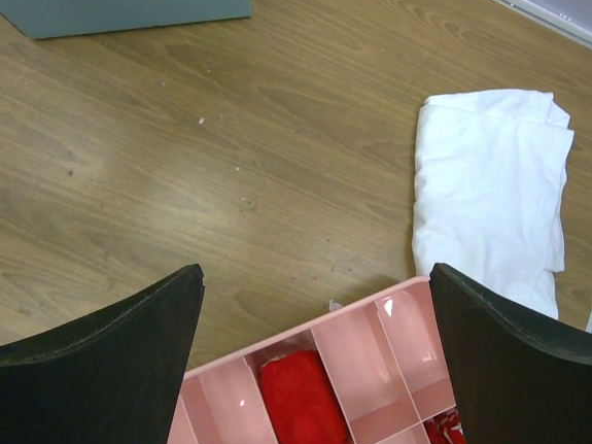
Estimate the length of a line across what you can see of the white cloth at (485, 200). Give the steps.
True size ≈ 15.6 cm
Edge pixels: (416, 196), (559, 205)
Size in the image = √((559 - 416)² + (205 - 196)²) = 143 px
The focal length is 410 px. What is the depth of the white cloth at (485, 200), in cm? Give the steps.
Depth = focal length × true size / size in the image = 410 × 15.6 / 143 = 44.7 cm
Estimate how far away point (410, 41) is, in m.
0.471
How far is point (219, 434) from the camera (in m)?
0.381
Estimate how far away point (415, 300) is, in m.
0.414
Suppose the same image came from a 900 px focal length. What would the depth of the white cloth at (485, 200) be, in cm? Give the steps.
Depth = focal length × true size / size in the image = 900 × 15.6 / 143 = 98.2 cm
